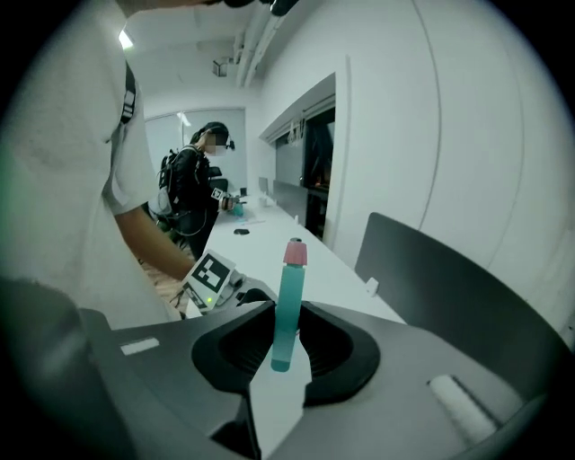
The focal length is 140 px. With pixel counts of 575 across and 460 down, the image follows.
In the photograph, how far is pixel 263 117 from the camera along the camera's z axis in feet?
6.496

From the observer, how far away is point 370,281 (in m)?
0.388

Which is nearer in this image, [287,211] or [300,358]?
[300,358]

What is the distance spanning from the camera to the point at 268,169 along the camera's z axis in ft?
9.053

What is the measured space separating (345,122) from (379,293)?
0.850 meters

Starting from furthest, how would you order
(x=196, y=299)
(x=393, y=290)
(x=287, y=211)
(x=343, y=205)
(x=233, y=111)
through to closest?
(x=233, y=111)
(x=287, y=211)
(x=343, y=205)
(x=393, y=290)
(x=196, y=299)

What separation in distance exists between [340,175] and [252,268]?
2.292 ft

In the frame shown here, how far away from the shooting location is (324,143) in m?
1.370

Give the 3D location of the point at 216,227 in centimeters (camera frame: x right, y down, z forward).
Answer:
(-49.6, -3.7, 88.1)

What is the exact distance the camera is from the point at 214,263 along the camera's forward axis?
0.709ft

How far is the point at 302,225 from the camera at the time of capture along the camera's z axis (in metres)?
0.885

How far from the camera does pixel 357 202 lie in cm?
69.2

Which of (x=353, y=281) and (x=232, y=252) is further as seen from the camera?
(x=232, y=252)

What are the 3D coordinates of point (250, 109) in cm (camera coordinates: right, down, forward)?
(-73.1, -245.6, 207.7)

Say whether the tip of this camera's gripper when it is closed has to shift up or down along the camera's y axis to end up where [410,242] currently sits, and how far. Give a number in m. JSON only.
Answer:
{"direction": "up", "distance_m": 0.031}

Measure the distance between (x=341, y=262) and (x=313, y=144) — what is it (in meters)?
1.453

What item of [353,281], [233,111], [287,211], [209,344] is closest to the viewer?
[209,344]

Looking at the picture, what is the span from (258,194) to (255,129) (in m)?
1.540

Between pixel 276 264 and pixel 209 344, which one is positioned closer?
pixel 209 344

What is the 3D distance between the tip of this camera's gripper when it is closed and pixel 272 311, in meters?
0.013

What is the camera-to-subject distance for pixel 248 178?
2.668 metres

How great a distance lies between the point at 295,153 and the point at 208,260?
83.60 inches

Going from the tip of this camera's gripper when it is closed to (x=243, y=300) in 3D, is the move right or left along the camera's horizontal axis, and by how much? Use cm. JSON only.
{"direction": "left", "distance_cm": 7.8}

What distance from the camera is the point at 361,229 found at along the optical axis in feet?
2.275

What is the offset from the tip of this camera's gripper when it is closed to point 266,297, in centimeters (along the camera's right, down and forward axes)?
(-3.7, 8.4, 16.2)

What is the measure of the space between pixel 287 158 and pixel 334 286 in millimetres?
2335

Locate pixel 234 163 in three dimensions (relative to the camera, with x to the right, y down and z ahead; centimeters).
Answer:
(-106.4, -142.8, 248.0)
